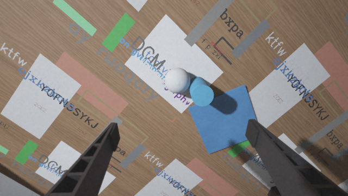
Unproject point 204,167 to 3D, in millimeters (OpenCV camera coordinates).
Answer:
(60, 138, 343)

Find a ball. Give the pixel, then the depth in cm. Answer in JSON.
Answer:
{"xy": [177, 81], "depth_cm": 24.7}

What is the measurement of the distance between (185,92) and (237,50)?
0.347 feet

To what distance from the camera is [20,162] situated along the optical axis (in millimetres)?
339

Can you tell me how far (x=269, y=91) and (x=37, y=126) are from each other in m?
0.42

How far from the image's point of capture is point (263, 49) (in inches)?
10.67

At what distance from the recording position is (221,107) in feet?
0.97

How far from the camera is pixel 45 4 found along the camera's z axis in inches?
9.86

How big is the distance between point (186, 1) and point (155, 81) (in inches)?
5.01

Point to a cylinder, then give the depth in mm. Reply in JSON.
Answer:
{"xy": [200, 91], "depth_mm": 233}

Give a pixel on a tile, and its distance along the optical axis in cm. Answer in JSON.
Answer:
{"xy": [224, 119], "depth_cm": 30.4}

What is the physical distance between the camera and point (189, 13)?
0.26 m

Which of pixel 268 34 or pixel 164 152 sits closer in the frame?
pixel 268 34

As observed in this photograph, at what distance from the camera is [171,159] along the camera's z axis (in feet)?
1.10

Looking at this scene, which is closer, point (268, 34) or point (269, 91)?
point (268, 34)

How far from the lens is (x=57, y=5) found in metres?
0.25

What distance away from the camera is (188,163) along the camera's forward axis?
1.116ft

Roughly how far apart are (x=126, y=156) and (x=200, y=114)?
0.17m

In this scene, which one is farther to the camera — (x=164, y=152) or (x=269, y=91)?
(x=164, y=152)

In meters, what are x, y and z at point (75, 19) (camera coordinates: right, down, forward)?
(-0.148, -0.117, 0.257)
